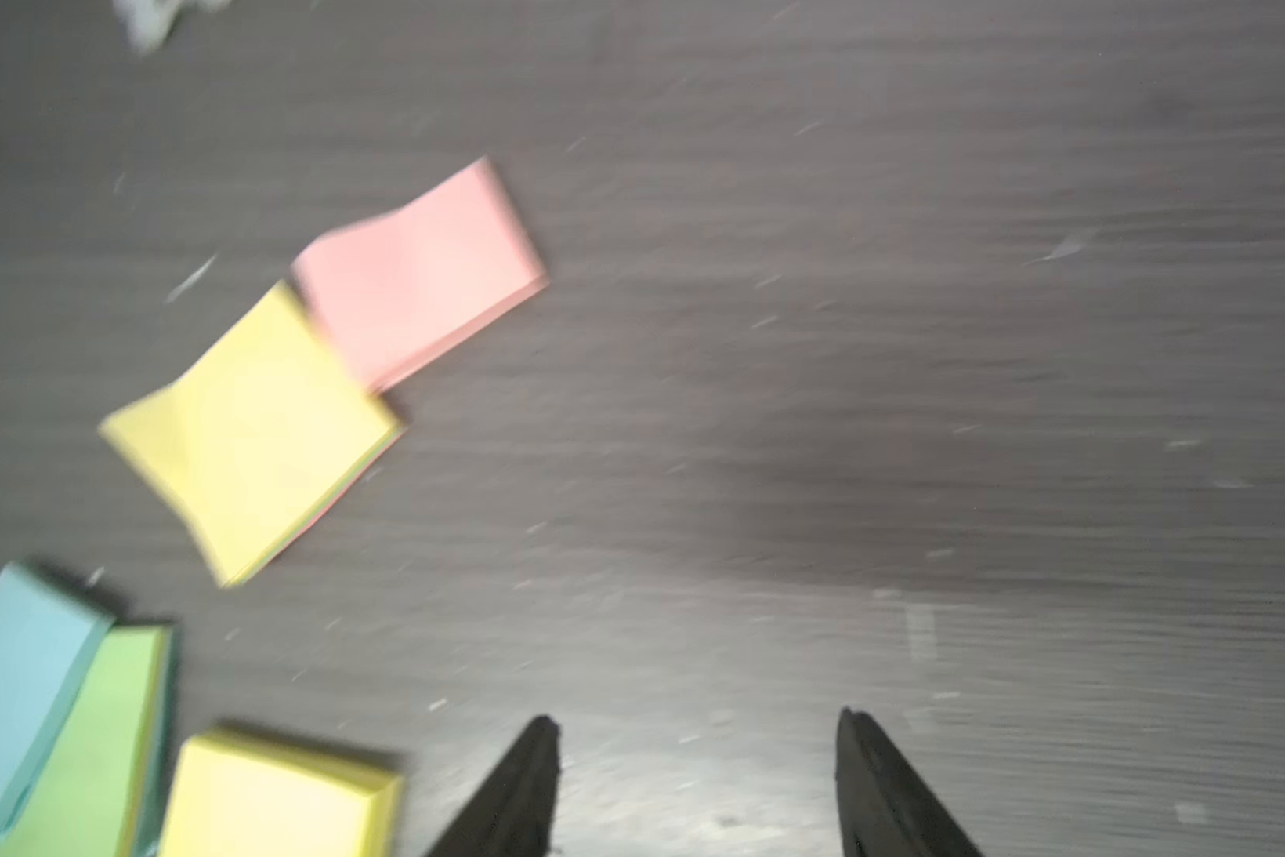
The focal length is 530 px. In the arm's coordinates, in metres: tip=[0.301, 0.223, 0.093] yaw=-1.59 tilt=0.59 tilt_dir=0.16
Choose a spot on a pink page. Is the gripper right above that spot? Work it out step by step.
Pink page: pixel (420, 273)
Going straight down, the gripper lands at: (742, 628)
Gap right in the picture ≈ -0.114 m
Gap up in the picture ≈ 0.116 m
Picture right, in the arm's axes = (cos(yaw), sin(yaw)) = (cos(-1.59), sin(-1.59)) = (-0.019, -1.000)
Picture up, in the arm's axes = (-sin(yaw), cos(yaw)) = (1.000, -0.019)
Move = gap right * picture right + gap up * picture up = -0.114 * (-0.019, -1.000) + 0.116 * (1.000, -0.019) = (0.118, 0.112) m
New position = tip + move = (0.301, 0.223) + (0.118, 0.112) = (0.419, 0.335) m
Distance to move = sqrt(0.118^2 + 0.112^2) = 0.163 m
Lined up (within 0.02 m)? 0.163 >= 0.02, so no
